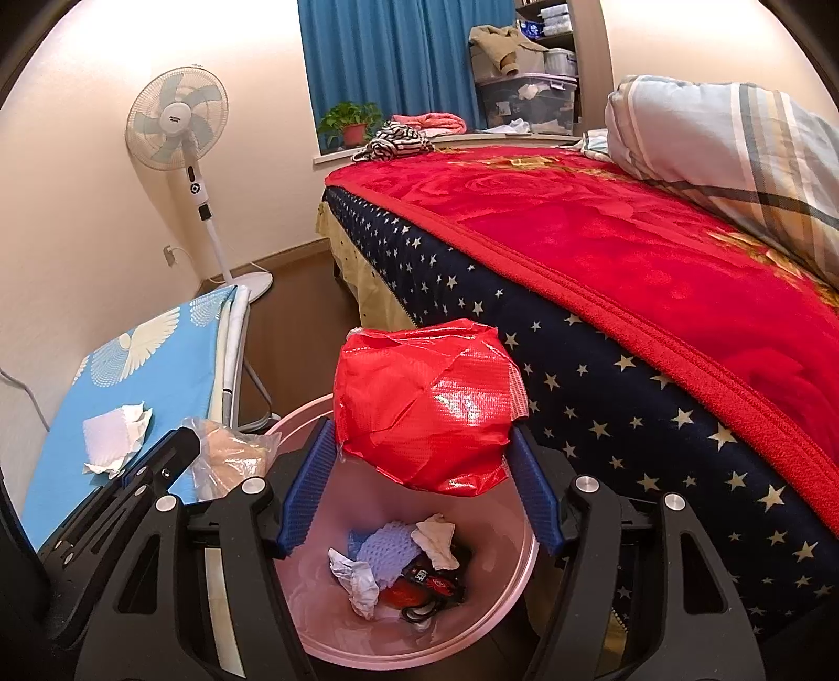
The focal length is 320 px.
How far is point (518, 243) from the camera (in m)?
0.222
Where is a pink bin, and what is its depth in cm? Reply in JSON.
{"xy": [359, 500], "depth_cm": 38.0}
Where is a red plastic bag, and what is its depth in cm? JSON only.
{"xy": [426, 405], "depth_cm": 10.6}
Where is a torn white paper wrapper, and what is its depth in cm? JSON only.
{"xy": [354, 575], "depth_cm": 30.1}
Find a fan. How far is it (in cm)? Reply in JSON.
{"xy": [190, 117], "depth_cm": 72.4}
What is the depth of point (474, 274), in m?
0.231
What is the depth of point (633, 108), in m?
0.346
